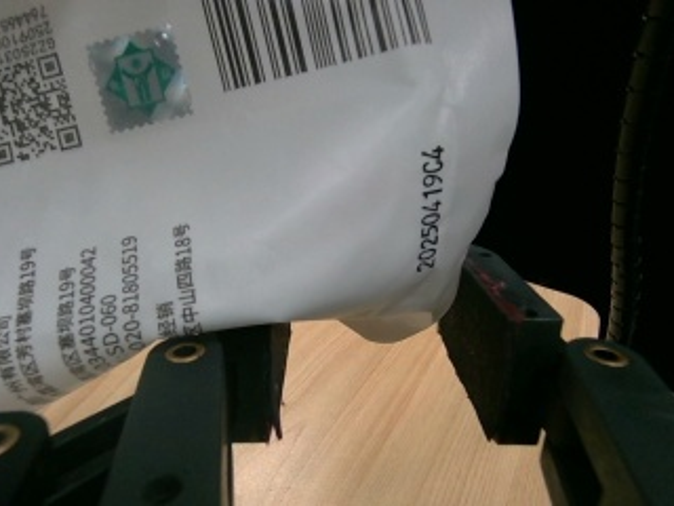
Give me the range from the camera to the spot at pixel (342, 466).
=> about 21.8cm
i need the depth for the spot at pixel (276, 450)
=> about 22.4cm
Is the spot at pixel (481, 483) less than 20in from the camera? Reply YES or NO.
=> YES
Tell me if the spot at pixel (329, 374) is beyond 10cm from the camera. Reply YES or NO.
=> YES
